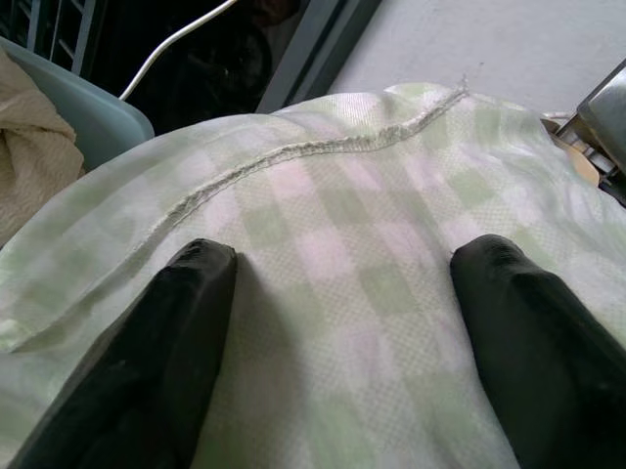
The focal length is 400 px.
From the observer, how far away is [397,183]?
0.120 meters

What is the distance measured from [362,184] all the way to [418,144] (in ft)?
0.103

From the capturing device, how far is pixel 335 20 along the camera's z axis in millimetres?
646

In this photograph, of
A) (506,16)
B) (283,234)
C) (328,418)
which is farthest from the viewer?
(506,16)

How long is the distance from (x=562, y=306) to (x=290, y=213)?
0.209 feet

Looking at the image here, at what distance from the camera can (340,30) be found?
646 mm

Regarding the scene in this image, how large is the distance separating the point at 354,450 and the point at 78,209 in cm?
11.2

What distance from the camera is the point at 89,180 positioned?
0.443 ft

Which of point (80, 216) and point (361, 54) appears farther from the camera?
point (361, 54)

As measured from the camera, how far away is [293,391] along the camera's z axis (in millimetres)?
80

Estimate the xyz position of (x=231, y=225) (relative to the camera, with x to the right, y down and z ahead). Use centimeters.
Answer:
(-2.1, -0.1, 10.6)

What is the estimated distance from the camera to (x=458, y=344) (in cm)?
8.4

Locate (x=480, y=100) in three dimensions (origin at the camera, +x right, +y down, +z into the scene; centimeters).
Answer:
(6.0, -4.5, 14.1)

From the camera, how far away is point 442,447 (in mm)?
74

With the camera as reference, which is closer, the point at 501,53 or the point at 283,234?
the point at 283,234

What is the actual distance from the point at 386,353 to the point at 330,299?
17mm

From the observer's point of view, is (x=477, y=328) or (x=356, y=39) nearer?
(x=477, y=328)

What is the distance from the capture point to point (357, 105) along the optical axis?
0.440 feet

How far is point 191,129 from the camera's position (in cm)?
14.0

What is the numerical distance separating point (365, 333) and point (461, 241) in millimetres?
45

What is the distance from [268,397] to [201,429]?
1.4 cm

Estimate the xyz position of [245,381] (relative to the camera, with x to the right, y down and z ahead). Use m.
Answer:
(-0.014, 0.032, 0.083)

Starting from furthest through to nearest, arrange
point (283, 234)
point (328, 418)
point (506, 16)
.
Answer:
point (506, 16) > point (283, 234) > point (328, 418)
